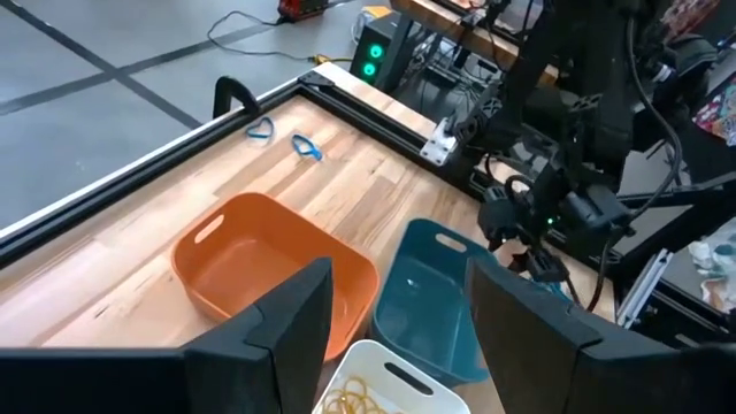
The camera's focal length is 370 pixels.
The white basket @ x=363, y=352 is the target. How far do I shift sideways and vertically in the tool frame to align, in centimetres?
1.8 centimetres to the left / 21.6 centimetres down.
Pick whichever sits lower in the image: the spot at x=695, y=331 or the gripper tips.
The spot at x=695, y=331.
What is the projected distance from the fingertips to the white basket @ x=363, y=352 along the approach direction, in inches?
8.5 inches.
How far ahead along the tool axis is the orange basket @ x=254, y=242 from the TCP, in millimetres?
360 millimetres.
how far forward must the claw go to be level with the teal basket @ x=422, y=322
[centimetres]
33.0 centimetres.
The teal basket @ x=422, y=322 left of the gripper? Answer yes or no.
No.
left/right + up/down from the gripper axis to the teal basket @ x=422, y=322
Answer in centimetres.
6.0 centimetres to the right / 26.3 centimetres down.
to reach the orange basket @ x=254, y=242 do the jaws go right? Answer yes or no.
No.
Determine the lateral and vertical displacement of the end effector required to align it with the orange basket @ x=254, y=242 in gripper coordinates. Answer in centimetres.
16.8 centimetres to the left / 15.6 centimetres down.
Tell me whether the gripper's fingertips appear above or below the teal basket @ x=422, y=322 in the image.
Above.
